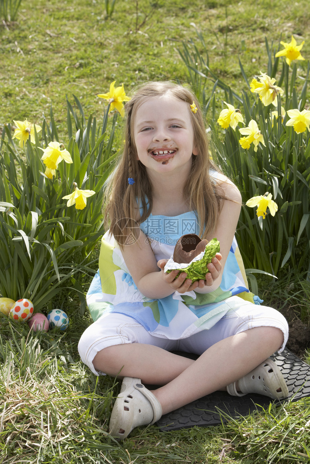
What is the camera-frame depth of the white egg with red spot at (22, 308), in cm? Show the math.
Opposite edges: (10, 310), (33, 310)
Actual size across the view ≈ 5.2 cm
Apparent size = 33 − 10 = 23 px
Focal length ≈ 1020 px
Depth = focal length × actual size / apparent size = 1020 × 5.2 / 23 = 230.6 cm
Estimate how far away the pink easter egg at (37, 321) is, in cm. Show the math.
Opposite edges: (28, 322), (48, 322)
Actual size across the view ≈ 4.5 cm
Apparent size = 48 − 28 = 20 px
Depth = focal length × actual size / apparent size = 1020 × 4.5 / 20 = 229.5 cm
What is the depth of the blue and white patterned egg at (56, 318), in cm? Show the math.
Opposite edges: (47, 319), (68, 319)
Actual size across the view ≈ 4.7 cm
Apparent size = 68 − 47 = 21 px
Depth = focal length × actual size / apparent size = 1020 × 4.7 / 21 = 228.3 cm
